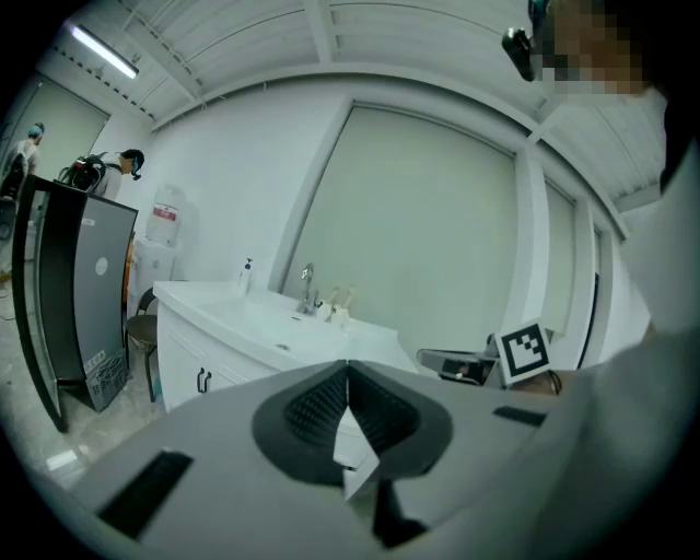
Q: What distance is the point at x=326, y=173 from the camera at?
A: approximately 1062mm
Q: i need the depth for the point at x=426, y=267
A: approximately 980mm
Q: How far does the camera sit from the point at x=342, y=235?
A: approximately 1029mm
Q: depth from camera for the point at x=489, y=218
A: approximately 955mm
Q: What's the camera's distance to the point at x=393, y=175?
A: approximately 1022mm
